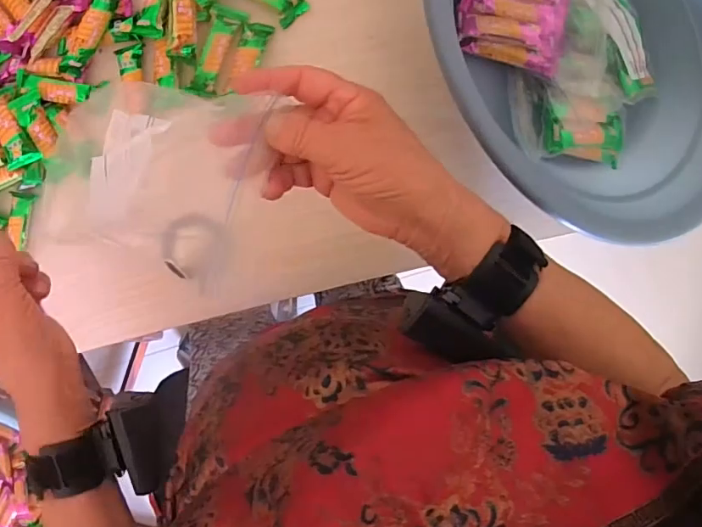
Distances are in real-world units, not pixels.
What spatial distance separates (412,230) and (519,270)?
67 mm

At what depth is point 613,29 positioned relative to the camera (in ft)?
1.342

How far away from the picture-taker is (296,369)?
0.317 metres

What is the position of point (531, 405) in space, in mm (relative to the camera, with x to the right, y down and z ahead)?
(87, 62, 227)

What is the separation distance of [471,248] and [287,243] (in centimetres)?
25.2

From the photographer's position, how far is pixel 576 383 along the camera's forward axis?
0.233 metres

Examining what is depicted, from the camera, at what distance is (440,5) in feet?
1.136

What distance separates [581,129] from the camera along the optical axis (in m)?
0.443

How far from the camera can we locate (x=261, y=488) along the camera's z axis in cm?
22.7

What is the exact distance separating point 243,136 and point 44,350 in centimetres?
17.6

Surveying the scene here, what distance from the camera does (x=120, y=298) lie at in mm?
467

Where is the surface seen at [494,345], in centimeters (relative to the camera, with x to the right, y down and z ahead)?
(9.5, 5.0, 32.6)

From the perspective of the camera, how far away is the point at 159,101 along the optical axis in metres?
0.297

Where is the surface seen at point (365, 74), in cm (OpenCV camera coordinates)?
(2.0, -17.9, 47.2)

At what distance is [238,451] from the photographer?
286 millimetres
